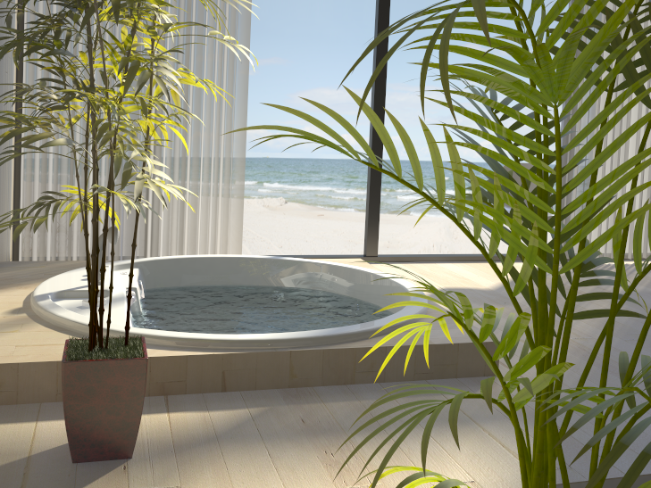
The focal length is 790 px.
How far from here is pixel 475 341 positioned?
106cm

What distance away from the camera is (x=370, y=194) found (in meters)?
4.92

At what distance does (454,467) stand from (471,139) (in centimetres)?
115

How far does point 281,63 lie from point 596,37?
14.3m

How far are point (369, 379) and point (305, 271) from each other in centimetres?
141

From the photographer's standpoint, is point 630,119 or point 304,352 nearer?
point 304,352

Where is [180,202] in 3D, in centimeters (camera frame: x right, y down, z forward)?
(-82, -24, 455)

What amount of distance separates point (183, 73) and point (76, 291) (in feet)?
4.63

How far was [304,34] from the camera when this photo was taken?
48.6ft

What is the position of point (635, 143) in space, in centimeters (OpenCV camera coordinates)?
(210, -68, 522)

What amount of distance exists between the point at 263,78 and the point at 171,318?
12.0 meters

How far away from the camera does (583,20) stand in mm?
949

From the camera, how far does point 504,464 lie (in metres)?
2.11

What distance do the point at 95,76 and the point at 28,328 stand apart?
6.46 ft

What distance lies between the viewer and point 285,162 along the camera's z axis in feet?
49.7

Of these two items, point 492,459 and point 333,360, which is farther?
point 333,360

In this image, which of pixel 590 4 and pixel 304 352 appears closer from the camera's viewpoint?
pixel 590 4

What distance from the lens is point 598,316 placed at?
1316 mm

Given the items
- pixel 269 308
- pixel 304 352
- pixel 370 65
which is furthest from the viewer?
pixel 370 65

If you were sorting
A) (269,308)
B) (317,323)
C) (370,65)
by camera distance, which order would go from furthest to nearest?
1. (370,65)
2. (269,308)
3. (317,323)

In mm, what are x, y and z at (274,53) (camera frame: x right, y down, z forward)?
(-968, -3614, 14776)

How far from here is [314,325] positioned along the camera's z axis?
11.0 ft

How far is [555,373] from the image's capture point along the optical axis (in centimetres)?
102
